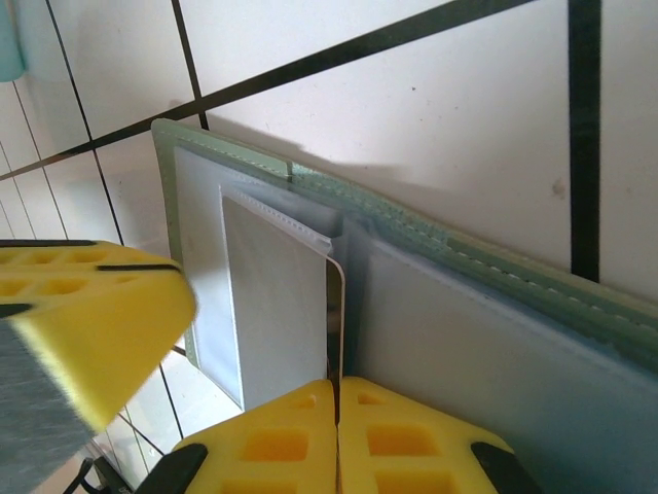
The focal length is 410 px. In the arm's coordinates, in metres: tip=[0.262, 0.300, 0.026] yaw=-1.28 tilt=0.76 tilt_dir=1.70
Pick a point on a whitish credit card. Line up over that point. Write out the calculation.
Whitish credit card: at (337, 309)
Where the gripper would land: (378, 370)
Gap right in the picture ≈ -0.001 m
Gap up in the picture ≈ 0.022 m
Picture right, in the arm's axes = (cos(yaw), sin(yaw)) = (cos(-1.28), sin(-1.28)) = (0.287, -0.958)
Picture up, in the arm's axes = (-sin(yaw), cos(yaw)) = (0.958, 0.287)
Move = gap right × picture right + gap up × picture up = -0.001 × (0.287, -0.958) + 0.022 × (0.958, 0.287) = (0.021, 0.007) m
Target = tip + move = (0.262, 0.300) + (0.021, 0.007) = (0.283, 0.307) m
Length of the move = √(0.021² + 0.007²) = 0.022 m
Lined up already (within 0.02 m)? 0.022 ≥ 0.02, so no
